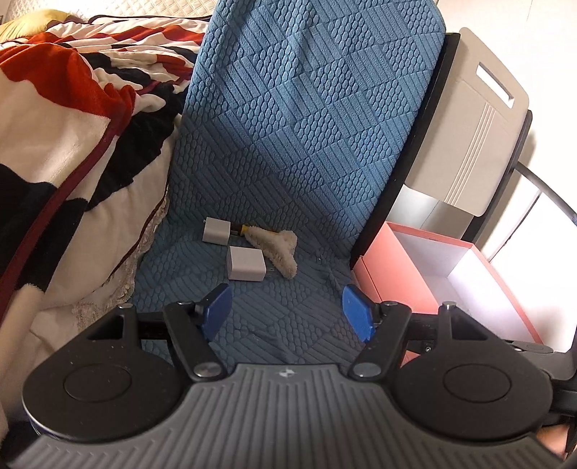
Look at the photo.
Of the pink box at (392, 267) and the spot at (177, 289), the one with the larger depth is the pink box at (392, 267).
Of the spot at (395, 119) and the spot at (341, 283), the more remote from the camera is the spot at (341, 283).
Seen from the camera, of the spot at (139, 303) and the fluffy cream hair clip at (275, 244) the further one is the fluffy cream hair clip at (275, 244).
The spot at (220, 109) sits 36.0 cm from the camera.
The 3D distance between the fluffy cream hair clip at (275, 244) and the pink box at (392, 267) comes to 19.1 cm.
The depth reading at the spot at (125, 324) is 7.5 cm.
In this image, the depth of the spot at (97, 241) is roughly 19.3 cm.
